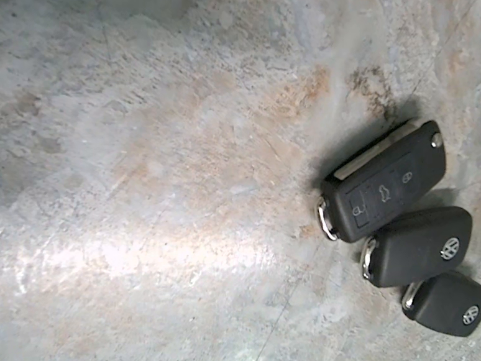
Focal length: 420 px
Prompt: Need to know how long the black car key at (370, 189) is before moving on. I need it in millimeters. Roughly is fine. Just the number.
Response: 65

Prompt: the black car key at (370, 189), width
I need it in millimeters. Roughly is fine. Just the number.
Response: 33

